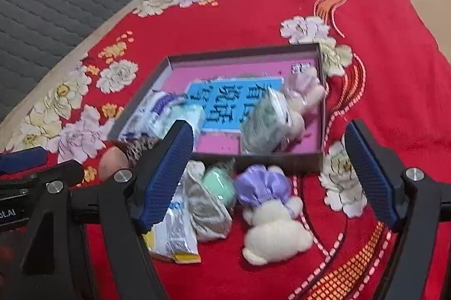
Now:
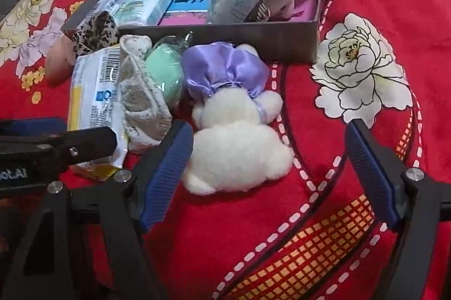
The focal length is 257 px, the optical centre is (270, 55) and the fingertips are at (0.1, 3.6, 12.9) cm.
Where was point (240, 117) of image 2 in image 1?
[278, 218]
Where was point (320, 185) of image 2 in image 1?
[331, 251]
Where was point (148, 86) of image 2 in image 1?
[217, 204]
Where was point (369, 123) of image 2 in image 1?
[359, 213]
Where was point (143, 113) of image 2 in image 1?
[212, 219]
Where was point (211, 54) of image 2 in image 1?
[254, 179]
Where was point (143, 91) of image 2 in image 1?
[213, 207]
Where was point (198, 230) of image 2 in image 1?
[257, 285]
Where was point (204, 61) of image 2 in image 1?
[251, 185]
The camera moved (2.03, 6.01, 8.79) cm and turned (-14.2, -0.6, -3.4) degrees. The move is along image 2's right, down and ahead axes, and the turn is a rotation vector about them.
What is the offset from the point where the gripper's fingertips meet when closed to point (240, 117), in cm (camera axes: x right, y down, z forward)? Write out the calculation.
Match in image 1: (278, 218)
Lens distortion: noticeable, but triangulation still works here
Without the rotation = (278, 218) rotated by (14.2, 0.6, 3.4) degrees = (273, 140)
Shift in x = 273 - 240 = 33 px
Pixels from centre = 273 - 270 = 3 px
Depth = (focal length * move right - pixels from centre * move ahead) / shift = (257 * 2.03 - 3 * 8.79) / 33 = (521.71 - 26.37) / 33 = 495.34 / 33 = 15.0 cm
Right of the camera = (x - centre x) * depth / focal length = (240 - 270) * 15.0 / 257 = -1.8 cm
Down from the camera = (y - centre y) * depth / focal length = (117 - 55) * 15.0 / 257 = 3.6 cm
From the fingertips = (right, down, depth) - fingertips = (-1.8, 3.6, 15.0) - (0.1, 3.6, 12.9) = (-1.9, 0.0, 2.1) cm
Would the fingertips close on that exact spot? no
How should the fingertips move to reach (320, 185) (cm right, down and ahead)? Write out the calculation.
Match in image 1: (331, 251)
Lens distortion: too large to triangulate
Estimated depth ~ 13.3 cm
Right of the camera ~ 2.9 cm
Down from the camera ~ 7.5 cm
From the fingertips = (right, down, depth) - fingertips = (2.9, 7.5, 13.3) - (0.1, 3.6, 12.9) = (2.8, 3.9, 0.4) cm
Would the fingertips close on that exact spot? no
